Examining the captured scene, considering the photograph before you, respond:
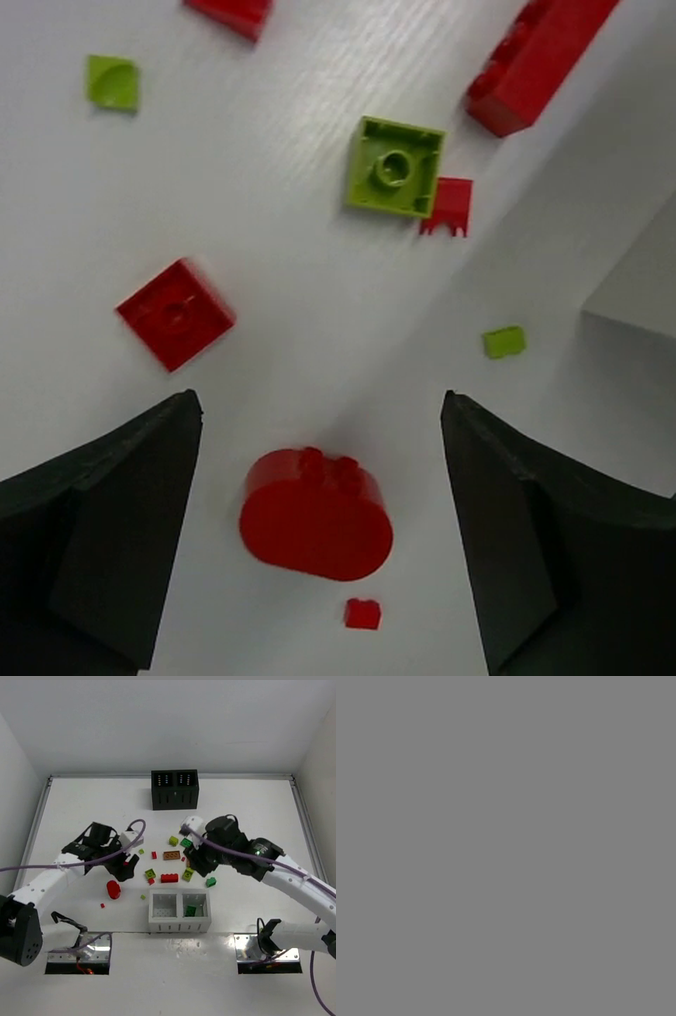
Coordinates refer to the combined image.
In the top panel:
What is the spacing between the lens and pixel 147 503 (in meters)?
0.112

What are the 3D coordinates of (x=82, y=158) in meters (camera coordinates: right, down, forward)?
(-0.099, -0.069, 0.213)

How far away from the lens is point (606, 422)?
25.4 cm

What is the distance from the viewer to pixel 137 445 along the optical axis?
0.352 feet

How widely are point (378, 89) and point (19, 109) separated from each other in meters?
0.137

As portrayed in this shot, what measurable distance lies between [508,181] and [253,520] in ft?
0.566

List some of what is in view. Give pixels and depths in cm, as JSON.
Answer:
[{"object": "red rounded brick", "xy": [313, 511], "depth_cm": 21.8}, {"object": "lime square", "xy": [393, 168], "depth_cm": 21.1}]

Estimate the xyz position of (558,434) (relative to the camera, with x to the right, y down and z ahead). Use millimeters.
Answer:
(102, 45, 254)

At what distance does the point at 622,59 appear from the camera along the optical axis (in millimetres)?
221

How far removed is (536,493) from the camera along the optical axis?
8.1cm

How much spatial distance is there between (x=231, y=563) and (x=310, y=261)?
0.470 feet

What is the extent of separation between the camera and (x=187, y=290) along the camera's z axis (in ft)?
0.679

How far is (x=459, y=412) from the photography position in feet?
0.423

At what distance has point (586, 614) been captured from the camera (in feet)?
0.209

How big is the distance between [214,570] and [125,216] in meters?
0.162

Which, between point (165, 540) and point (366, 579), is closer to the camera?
point (165, 540)

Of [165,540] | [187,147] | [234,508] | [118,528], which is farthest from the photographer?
[234,508]

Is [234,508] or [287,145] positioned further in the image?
[234,508]
